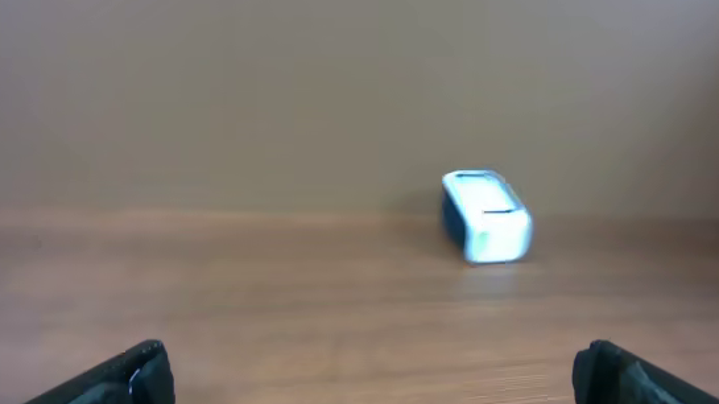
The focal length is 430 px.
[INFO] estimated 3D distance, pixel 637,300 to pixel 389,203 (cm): 36.1
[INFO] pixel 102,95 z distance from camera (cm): 53.7
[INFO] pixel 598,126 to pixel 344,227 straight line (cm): 45.2
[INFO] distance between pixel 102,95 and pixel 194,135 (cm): 11.2
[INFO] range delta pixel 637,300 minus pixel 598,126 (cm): -17.7
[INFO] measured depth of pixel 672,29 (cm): 64.3
